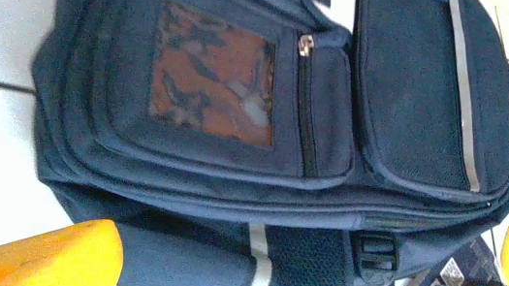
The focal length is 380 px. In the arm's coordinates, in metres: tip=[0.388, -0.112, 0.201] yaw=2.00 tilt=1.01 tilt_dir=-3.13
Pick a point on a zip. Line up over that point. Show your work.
Zip: at (307, 41)
Going straight down, the gripper lands at: (162, 257)
Gap right in the image ≈ 0.078 m
Gap up in the image ≈ 0.151 m
Image right, in the arm's axes = (cos(yaw), sin(yaw)) = (cos(2.00), sin(2.00)) = (-0.416, 0.909)
Image up, in the arm's axes = (-sin(yaw), cos(yaw)) = (-0.909, -0.416)
Move = gap right × image right + gap up × image up = 0.078 × (-0.416, 0.909) + 0.151 × (-0.909, -0.416) = (-0.170, 0.008) m
Target = tip + move = (0.388, -0.112) + (-0.170, 0.008) = (0.218, -0.104) m
Distance to move = √((-0.170)² + 0.008²) = 0.170 m
Lined up before moving (within 0.02 m)? 0.170 ≥ 0.02, so no
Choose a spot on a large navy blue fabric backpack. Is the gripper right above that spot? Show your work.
Large navy blue fabric backpack: at (290, 108)
Going straight down, the gripper lands at: (162, 257)
Gap right in the image ≈ 0.066 m
Gap up in the image ≈ 0.095 m
Image right, in the arm's axes = (cos(yaw), sin(yaw)) = (cos(2.00), sin(2.00)) = (-0.416, 0.909)
Image up, in the arm's axes = (-sin(yaw), cos(yaw)) = (-0.909, -0.416)
Move = gap right × image right + gap up × image up = 0.066 × (-0.416, 0.909) + 0.095 × (-0.909, -0.416) = (-0.114, 0.020) m
Target = tip + move = (0.388, -0.112) + (-0.114, 0.020) = (0.274, -0.092) m
Distance to move = √((-0.114)² + 0.020²) = 0.116 m
Lined up (within 0.02 m)? 0.116 ≥ 0.02, so no
